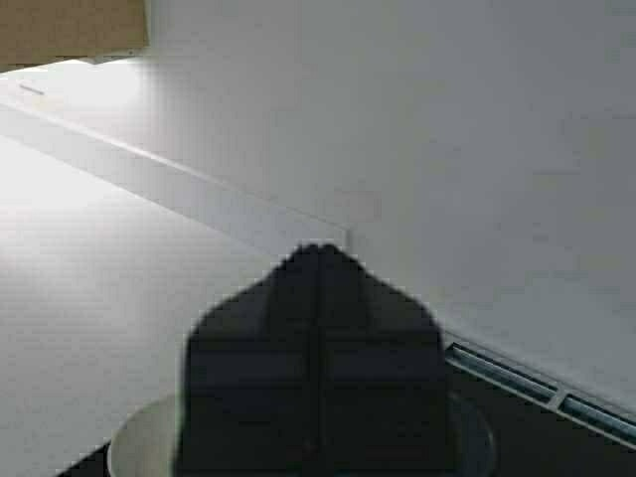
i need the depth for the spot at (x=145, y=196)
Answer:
51.3 in
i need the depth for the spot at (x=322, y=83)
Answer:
36.9 in
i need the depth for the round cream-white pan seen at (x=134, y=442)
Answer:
27.2 in
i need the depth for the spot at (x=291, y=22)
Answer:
36.9 in
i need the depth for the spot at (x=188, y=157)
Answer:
46.6 in
